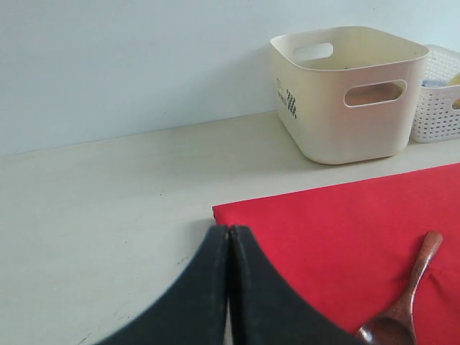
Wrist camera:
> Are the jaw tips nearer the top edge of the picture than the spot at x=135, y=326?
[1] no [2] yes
2
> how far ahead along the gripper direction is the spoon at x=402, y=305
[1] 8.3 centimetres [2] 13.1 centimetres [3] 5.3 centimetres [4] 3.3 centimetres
2
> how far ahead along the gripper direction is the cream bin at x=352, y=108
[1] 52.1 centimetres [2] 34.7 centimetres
2
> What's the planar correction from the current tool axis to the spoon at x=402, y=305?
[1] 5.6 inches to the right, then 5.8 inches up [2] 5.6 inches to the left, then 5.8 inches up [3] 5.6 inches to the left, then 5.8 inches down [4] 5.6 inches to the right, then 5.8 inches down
4
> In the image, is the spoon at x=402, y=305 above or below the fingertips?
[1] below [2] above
1
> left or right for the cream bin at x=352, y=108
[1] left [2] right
2
